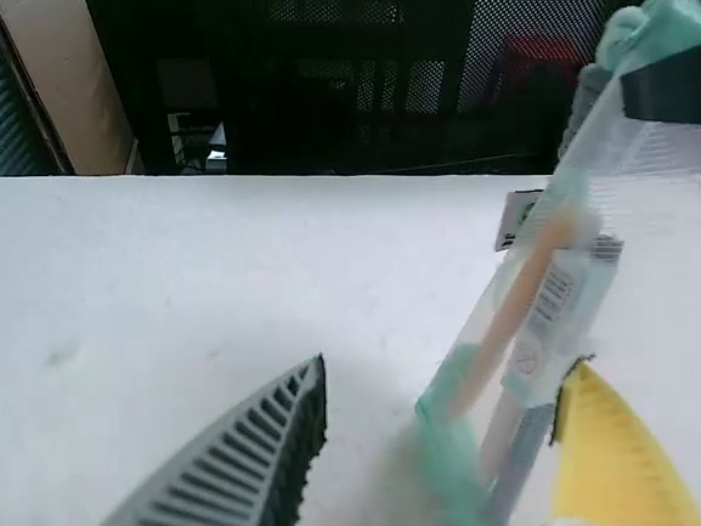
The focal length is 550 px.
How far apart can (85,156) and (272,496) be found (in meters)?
1.097

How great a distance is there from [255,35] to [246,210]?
19.2 cm

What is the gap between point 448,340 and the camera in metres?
0.342

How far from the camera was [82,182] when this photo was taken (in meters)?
0.463

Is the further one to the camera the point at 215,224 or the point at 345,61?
the point at 345,61

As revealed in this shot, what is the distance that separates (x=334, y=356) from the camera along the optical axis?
12.94 inches

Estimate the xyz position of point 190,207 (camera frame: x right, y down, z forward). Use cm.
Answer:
(-12.9, -4.5, 44.5)

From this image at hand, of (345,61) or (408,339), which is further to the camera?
(345,61)

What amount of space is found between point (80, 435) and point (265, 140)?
435mm

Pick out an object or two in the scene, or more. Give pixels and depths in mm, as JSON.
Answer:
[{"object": "stationery", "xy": [516, 304], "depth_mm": 193}, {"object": "pouch", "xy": [542, 314], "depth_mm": 178}]

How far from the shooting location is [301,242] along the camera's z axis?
41.5cm

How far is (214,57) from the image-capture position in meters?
0.557

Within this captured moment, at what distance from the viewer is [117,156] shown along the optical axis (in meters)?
1.226

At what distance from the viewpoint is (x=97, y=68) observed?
1186 mm

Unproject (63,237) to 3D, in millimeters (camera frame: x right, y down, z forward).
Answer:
(-210, -19, 407)

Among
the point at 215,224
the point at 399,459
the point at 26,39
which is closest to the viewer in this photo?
the point at 399,459

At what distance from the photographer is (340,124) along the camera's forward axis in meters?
0.619

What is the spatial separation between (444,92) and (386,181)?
168 millimetres
